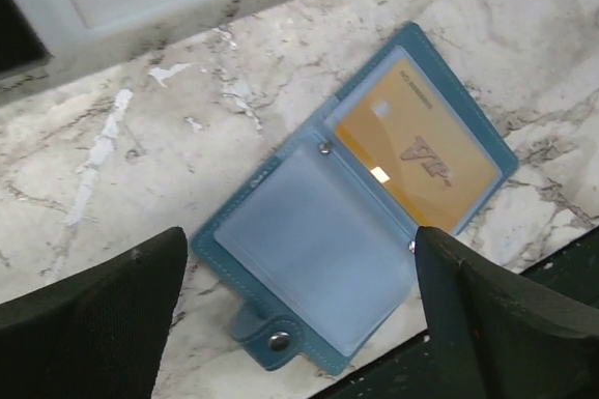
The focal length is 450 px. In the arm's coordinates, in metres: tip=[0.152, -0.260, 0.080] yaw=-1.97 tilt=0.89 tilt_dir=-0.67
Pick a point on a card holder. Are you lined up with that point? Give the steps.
Card holder: pixel (396, 162)
Spot straight below the gripper: (263, 217)
Gap right in the image ≈ 0.068 m
Gap up in the image ≈ 0.026 m
Image right, in the arm's axes = (cos(yaw), sin(yaw)) = (cos(-1.97), sin(-1.97)) = (-0.389, -0.921)
Image up, in the arm's axes = (-sin(yaw), cos(yaw)) = (0.921, -0.389)
Move = gap right × image right + gap up × image up = 0.068 × (-0.389, -0.921) + 0.026 × (0.921, -0.389) = (-0.003, -0.073) m
New position = tip + move = (0.152, -0.260) + (-0.003, -0.073) = (0.149, -0.333) m
Length of the move = √((-0.003)² + (-0.073)²) = 0.073 m
Lined up (within 0.02 m)? 0.073 ≥ 0.02, so no
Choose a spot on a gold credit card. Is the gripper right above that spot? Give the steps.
Gold credit card: pixel (401, 133)
Spot straight below the gripper: (263, 217)
Gap right in the image ≈ 0.071 m
Gap up in the image ≈ 0.041 m
Image right, in the arm's axes = (cos(yaw), sin(yaw)) = (cos(-1.97), sin(-1.97)) = (-0.389, -0.921)
Image up, in the arm's axes = (-sin(yaw), cos(yaw)) = (0.921, -0.389)
Move = gap right × image right + gap up × image up = 0.071 × (-0.389, -0.921) + 0.041 × (0.921, -0.389) = (0.010, -0.081) m
New position = tip + move = (0.152, -0.260) + (0.010, -0.081) = (0.162, -0.341) m
Length of the move = √(0.010² + (-0.081)²) = 0.082 m
Lined up (within 0.02 m)? 0.082 ≥ 0.02, so no
